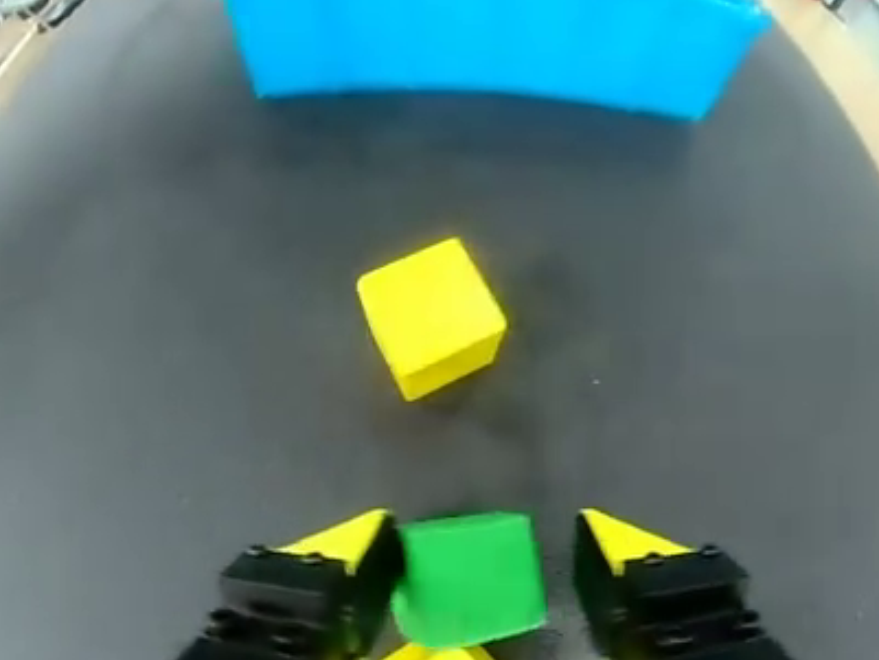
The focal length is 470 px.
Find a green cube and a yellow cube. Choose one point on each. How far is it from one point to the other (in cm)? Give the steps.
Green cube: at (470, 590), depth ≈ 9.1 cm
Yellow cube: at (435, 321), depth ≈ 11.3 cm
Offset across the image ≈ 6.0 cm
Depth offset = 11.3 − 9.1 = 2.2 cm
Straight-line distance = √(offset across the image² + depth offset²) = √(6.0² + 2.2²) = 6.4 cm
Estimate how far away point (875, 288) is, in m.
0.172
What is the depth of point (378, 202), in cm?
15.6
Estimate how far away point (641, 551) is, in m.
0.088
